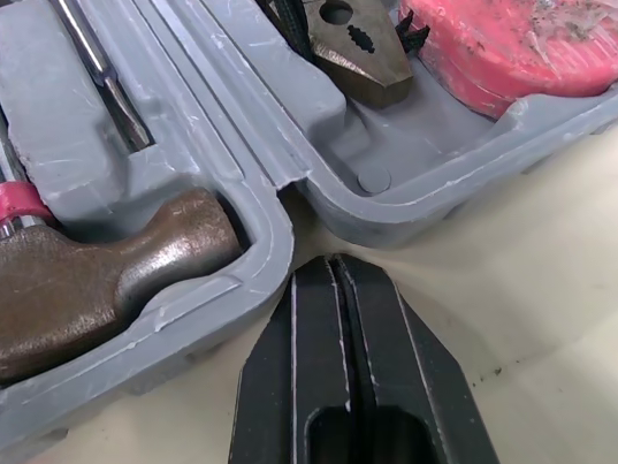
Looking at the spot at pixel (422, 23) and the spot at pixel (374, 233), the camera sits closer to the spot at pixel (374, 233).
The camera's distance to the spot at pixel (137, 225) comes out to 3.9 inches.
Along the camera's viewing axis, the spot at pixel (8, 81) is 3.9 inches out.
